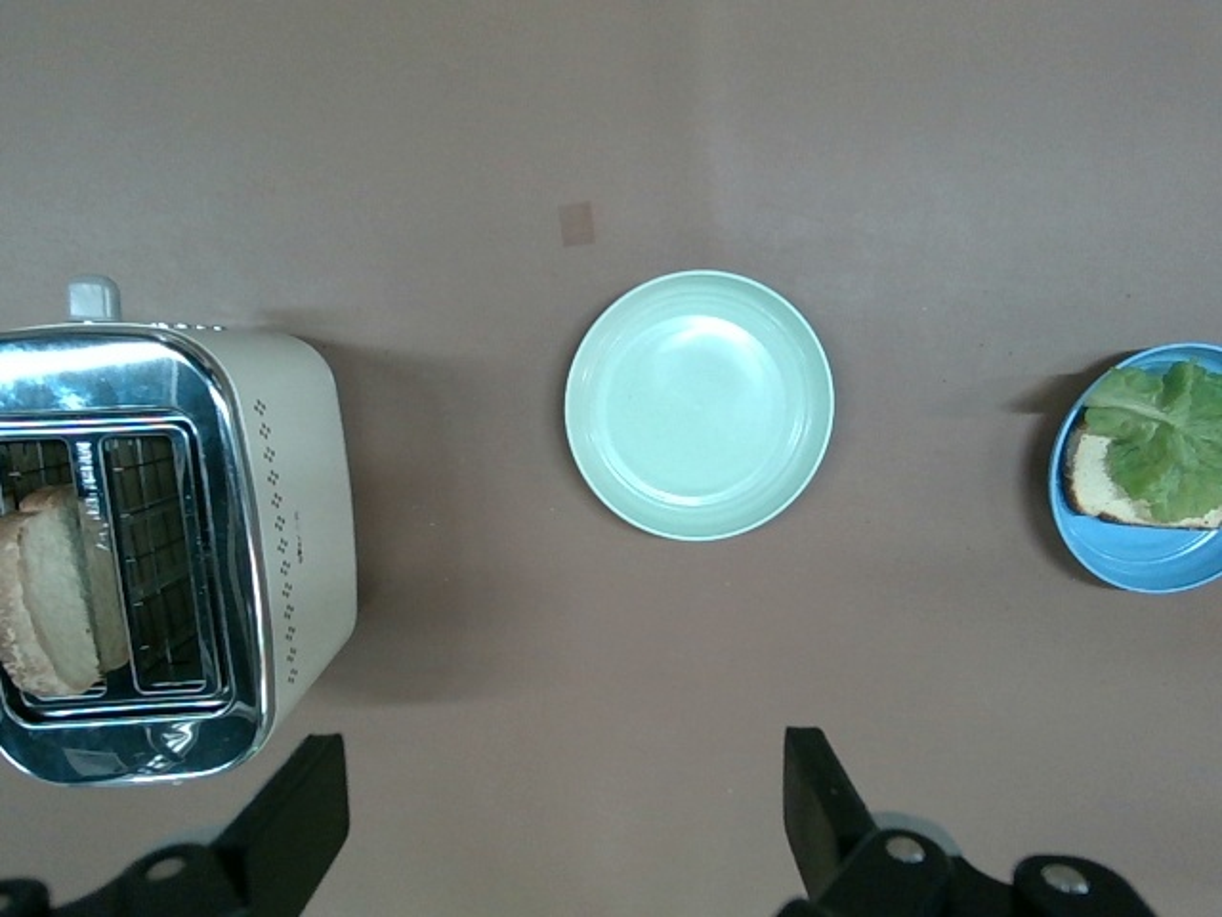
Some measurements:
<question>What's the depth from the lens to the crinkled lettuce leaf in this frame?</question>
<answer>56.9cm</answer>
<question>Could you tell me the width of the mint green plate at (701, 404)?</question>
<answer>20.0cm</answer>
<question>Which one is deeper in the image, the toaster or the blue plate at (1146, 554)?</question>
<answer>the blue plate</answer>
